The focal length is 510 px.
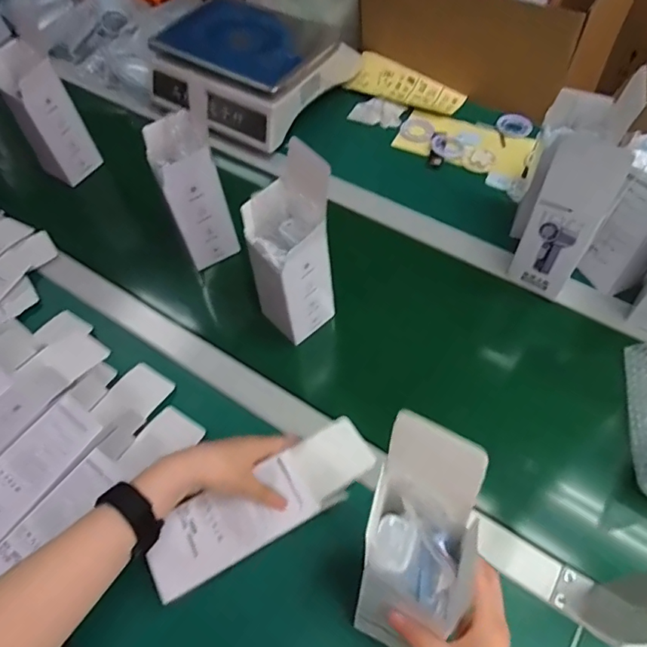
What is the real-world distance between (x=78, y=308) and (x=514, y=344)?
670 millimetres

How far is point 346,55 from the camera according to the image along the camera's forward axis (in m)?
0.87

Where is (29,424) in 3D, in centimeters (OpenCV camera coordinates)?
(-31.2, 10.7, 54.0)

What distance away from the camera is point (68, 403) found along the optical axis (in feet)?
1.85

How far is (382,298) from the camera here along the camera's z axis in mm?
789

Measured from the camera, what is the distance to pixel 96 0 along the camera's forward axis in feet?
3.11

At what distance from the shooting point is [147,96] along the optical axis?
0.93m

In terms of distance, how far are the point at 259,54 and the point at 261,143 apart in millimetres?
160

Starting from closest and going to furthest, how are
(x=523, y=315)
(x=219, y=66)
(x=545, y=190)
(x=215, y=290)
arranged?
(x=545, y=190)
(x=523, y=315)
(x=219, y=66)
(x=215, y=290)

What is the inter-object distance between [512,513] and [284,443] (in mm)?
782

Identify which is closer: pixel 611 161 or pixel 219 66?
pixel 611 161

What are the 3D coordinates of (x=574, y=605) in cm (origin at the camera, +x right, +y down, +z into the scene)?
(24.8, 27.8, 50.3)

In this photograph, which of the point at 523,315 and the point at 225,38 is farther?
the point at 225,38

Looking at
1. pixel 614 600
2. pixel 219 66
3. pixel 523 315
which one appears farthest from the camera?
pixel 219 66

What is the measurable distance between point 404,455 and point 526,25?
0.80 m

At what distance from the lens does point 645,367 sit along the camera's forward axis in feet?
1.97

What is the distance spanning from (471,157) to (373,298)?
28.5cm

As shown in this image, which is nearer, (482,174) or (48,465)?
(48,465)

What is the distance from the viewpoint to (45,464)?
20.48 inches

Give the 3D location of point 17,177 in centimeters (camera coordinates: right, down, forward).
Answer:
(-69.7, -33.3, 116.2)

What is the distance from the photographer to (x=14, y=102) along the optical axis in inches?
28.51

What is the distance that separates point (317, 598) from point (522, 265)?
0.47m

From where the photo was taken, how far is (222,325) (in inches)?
38.84
